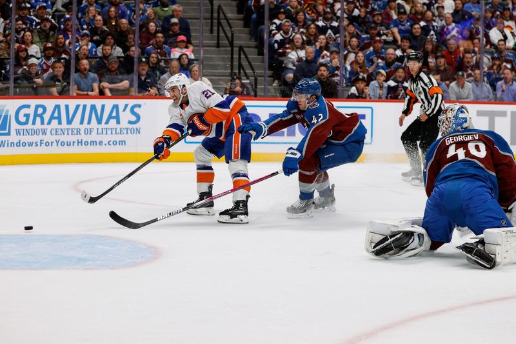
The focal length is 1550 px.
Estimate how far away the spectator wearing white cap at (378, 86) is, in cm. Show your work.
Opposite edges: (377, 70), (377, 99)
Physical size ≈ 36.9 cm
Size in pixels = 99 - 70 = 29 px
Depth = focal length × physical size / size in pixels = 1550 × 36.9 / 29 = 1972.2 cm
